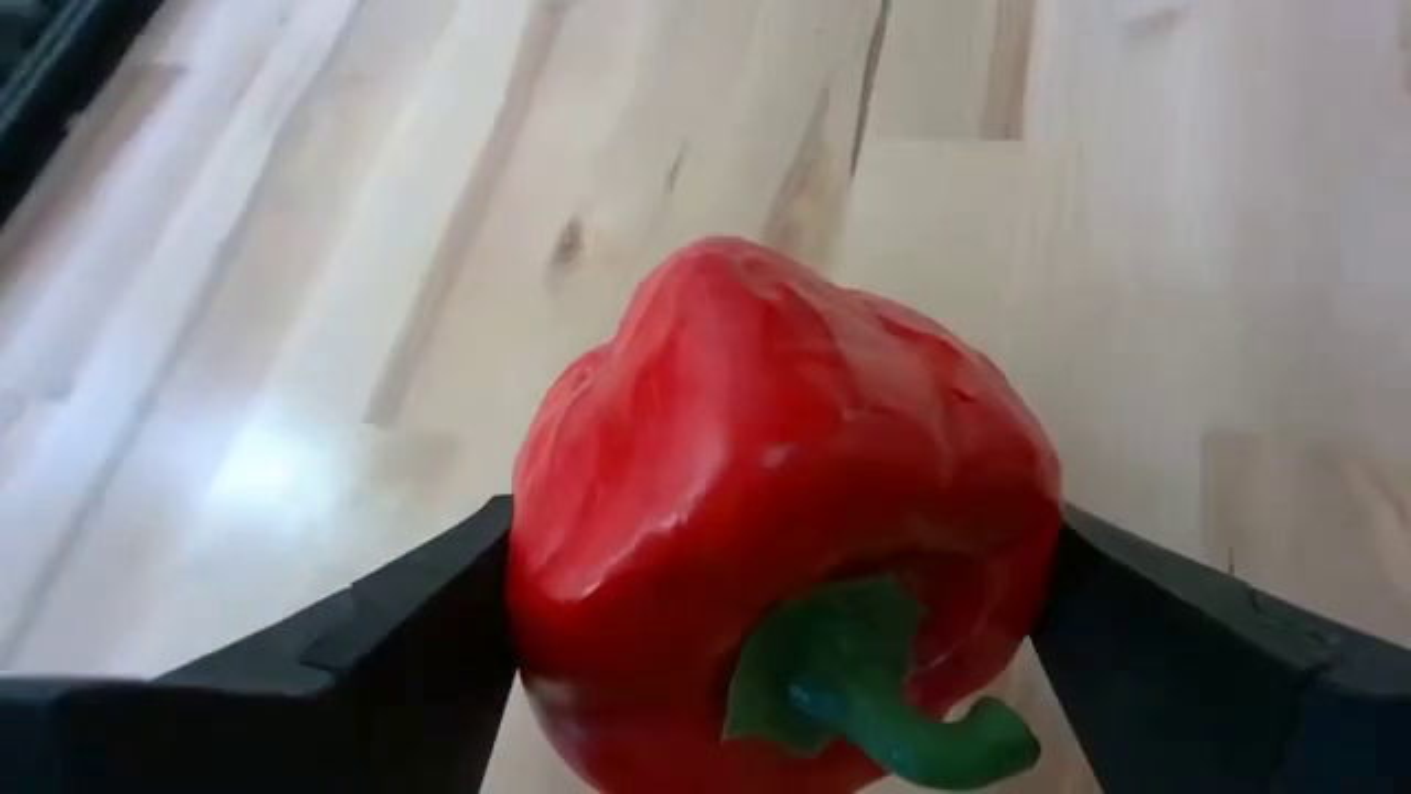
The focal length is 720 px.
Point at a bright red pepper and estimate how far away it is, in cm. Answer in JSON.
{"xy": [772, 486], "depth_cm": 7.0}
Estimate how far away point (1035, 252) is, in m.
0.184
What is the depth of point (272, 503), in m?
0.212
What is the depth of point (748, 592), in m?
0.073
